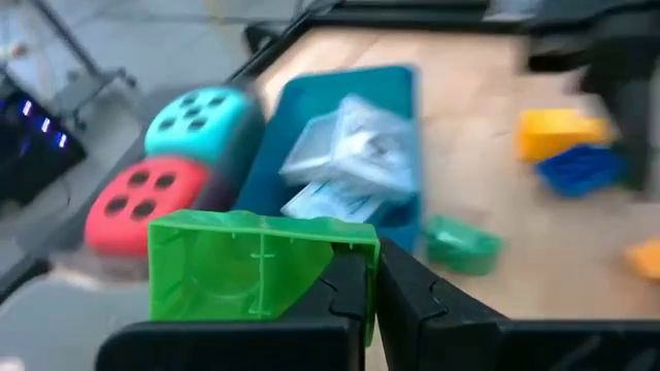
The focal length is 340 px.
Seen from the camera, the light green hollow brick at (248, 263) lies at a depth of 9.9 cm.
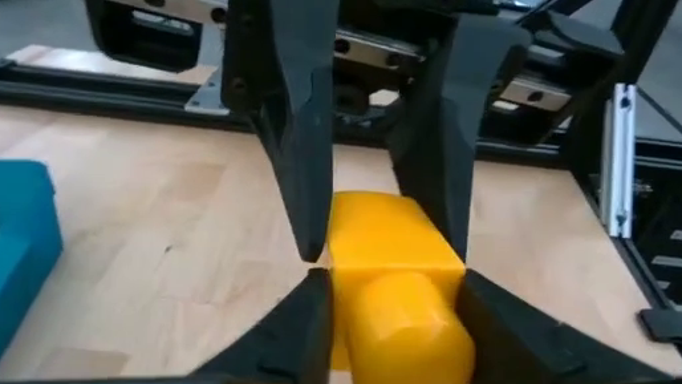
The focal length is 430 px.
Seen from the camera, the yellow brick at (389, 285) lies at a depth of 9.1 cm.
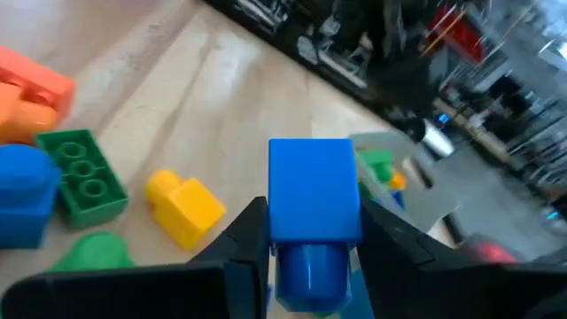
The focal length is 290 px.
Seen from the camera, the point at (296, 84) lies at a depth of 53.3 cm.
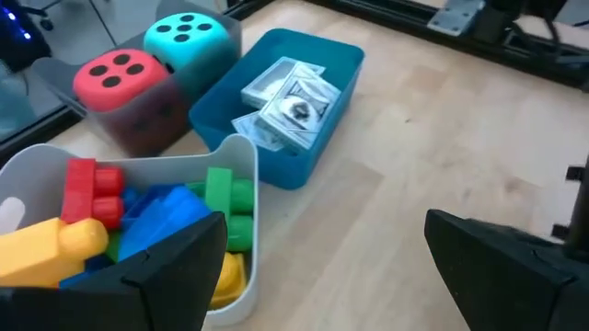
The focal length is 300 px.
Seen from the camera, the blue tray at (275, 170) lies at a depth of 27.8 cm.
